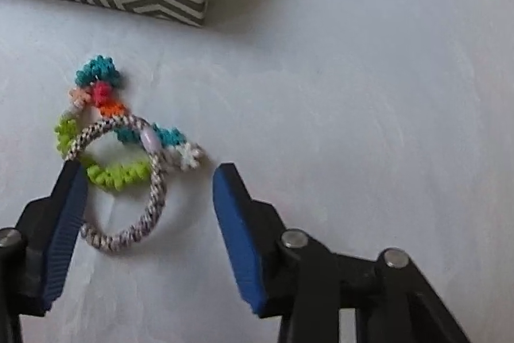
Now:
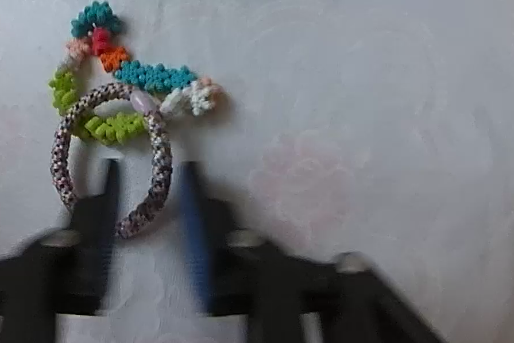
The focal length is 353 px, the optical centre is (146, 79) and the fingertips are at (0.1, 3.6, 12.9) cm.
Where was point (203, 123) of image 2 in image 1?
[188, 179]
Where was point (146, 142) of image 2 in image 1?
[141, 187]
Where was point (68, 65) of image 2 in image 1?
[72, 113]
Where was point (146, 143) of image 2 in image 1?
[140, 187]
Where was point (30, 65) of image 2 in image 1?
[32, 103]
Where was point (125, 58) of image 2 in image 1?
[123, 113]
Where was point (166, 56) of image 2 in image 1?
[159, 113]
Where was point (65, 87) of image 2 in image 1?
[69, 133]
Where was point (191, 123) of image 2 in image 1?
[179, 177]
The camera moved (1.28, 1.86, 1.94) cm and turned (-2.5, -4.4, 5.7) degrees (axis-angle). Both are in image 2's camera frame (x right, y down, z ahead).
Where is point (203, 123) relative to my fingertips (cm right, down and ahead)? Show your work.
Same point in image 1: (188, 179)
Lens distortion: too large to triangulate
Estimated depth ≈ 14.1 cm
Right of the camera = (x - centre x) · depth / focal length = (203 - 146) · 14.1 / 353 = 2.3 cm
Down from the camera = (y - centre y) · depth / focal length = (123 - 79) · 14.1 / 353 = 1.8 cm
From the fingertips = (right, down, depth) - fingertips = (2.3, 1.8, 14.1) - (0.1, 3.6, 12.9) = (2.2, -1.8, 1.2) cm
Is that point where the fingertips would close? no
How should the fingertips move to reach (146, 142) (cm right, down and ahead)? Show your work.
Same point in image 1: (141, 187)
Lens distortion: too large to triangulate
Estimated depth ≈ 14.4 cm
Right of the camera = (x - centre x) · depth / focal length = (146 - 146) · 14.4 / 353 = 0.0 cm
Down from the camera = (y - centre y) · depth / focal length = (142 - 79) · 14.4 / 353 = 2.6 cm
From the fingertips = (right, down, depth) - fingertips = (0.0, 2.6, 14.4) - (0.1, 3.6, 12.9) = (-0.1, -1.0, 1.5) cm
Is that point where the fingertips would close? no
